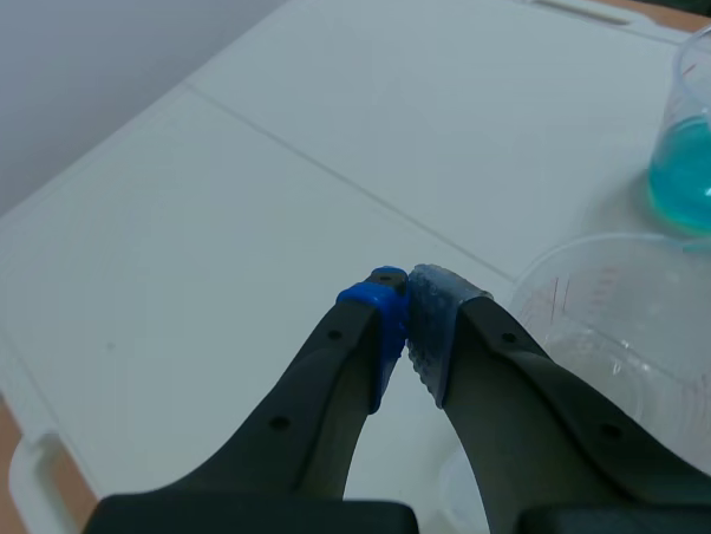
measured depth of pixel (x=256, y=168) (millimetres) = 380
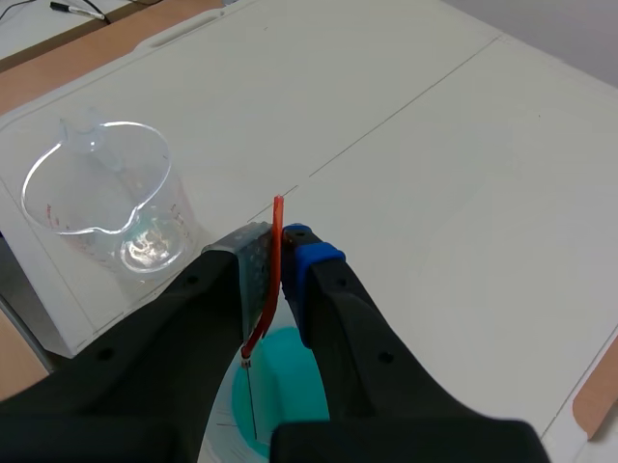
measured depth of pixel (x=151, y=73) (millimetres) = 406
